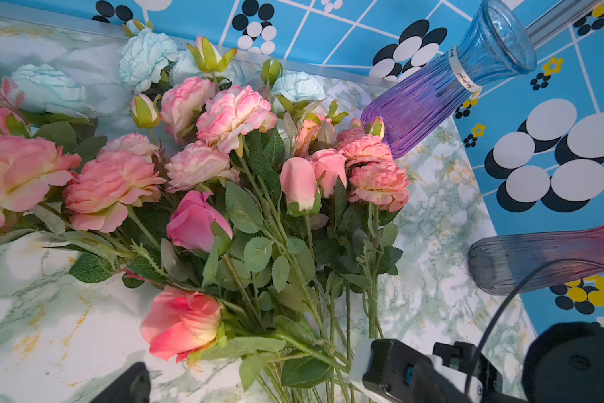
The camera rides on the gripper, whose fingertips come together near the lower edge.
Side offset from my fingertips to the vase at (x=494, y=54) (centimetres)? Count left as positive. -25.1
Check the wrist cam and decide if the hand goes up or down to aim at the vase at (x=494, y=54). up
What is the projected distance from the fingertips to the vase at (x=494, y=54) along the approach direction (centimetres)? 29.3
